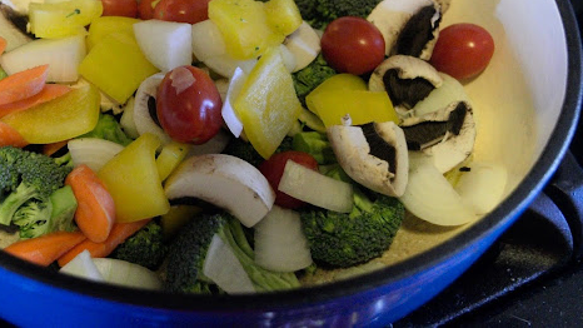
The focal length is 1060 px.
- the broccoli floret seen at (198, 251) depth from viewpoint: 40.8 centimetres.
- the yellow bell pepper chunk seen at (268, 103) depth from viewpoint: 44.7 centimetres.
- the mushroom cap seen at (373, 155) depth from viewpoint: 42.5 centimetres.
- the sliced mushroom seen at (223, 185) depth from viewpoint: 42.0 centimetres.
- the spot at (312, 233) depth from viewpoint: 43.3 centimetres.
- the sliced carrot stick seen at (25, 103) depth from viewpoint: 45.3 centimetres.
